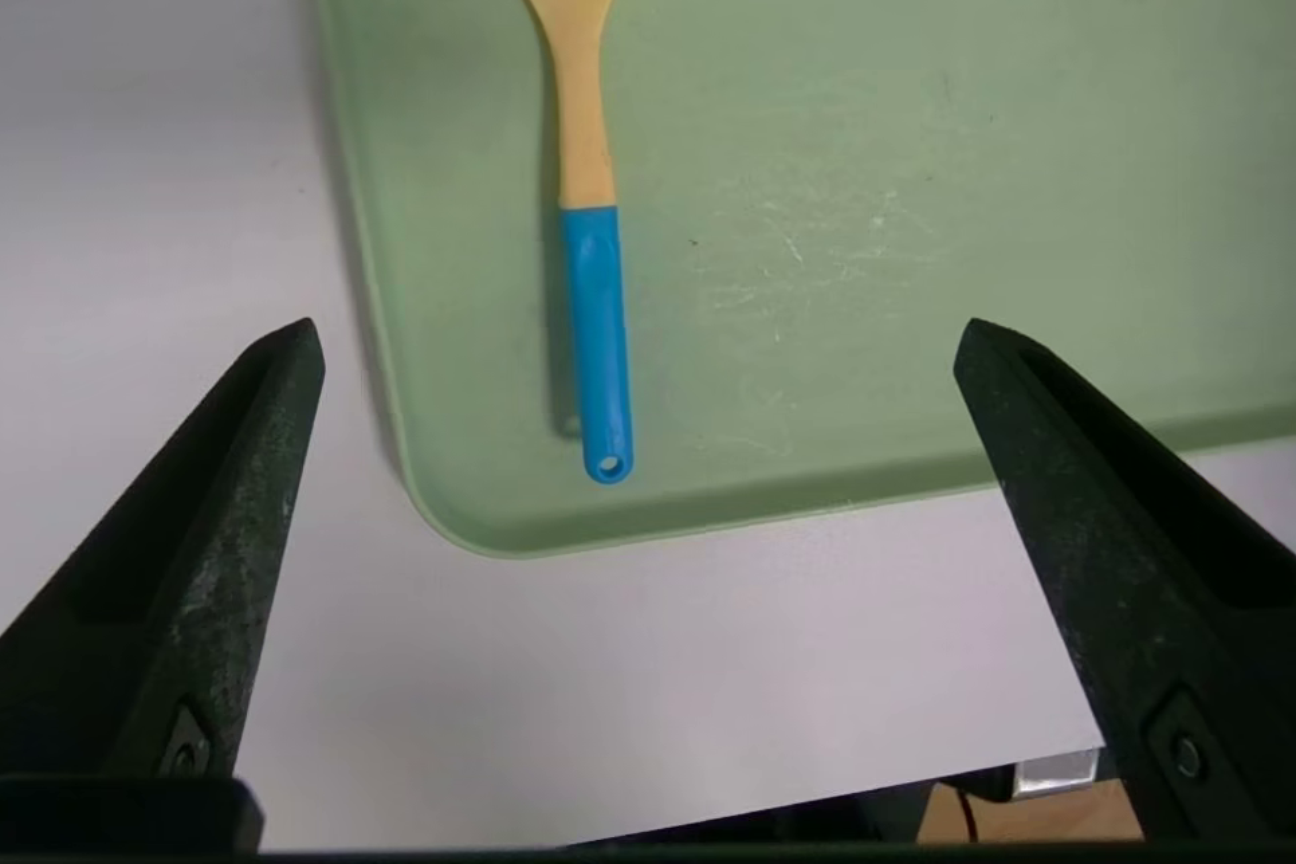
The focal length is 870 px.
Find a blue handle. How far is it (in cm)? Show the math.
Position in the image: (592, 224)
Opposite edges: (588, 208), (614, 484)
Size in pixels = sqrt((614 - 588)^2 + (484 - 208)^2) = 277 px
Physical size ≈ 7.7 cm
Depth = focal length * physical size / size in pixels = 870 * 7.7 / 277 = 24.2 cm
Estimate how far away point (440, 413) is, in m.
0.25
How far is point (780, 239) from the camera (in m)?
0.24
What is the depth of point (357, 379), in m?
0.25
